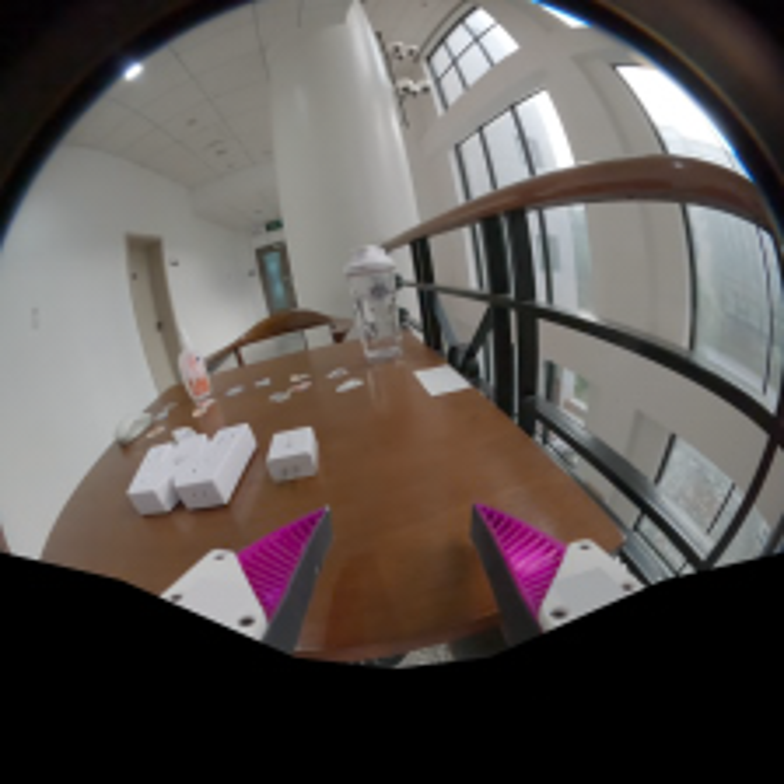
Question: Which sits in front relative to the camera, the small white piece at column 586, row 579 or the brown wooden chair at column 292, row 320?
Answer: the small white piece

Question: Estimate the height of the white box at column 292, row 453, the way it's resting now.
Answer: about 28 mm

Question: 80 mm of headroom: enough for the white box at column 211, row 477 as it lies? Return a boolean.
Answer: true

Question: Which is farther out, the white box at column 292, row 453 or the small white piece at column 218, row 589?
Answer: the white box

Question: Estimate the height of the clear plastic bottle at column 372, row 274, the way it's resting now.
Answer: about 187 mm

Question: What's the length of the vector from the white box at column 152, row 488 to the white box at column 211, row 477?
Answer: about 80 mm

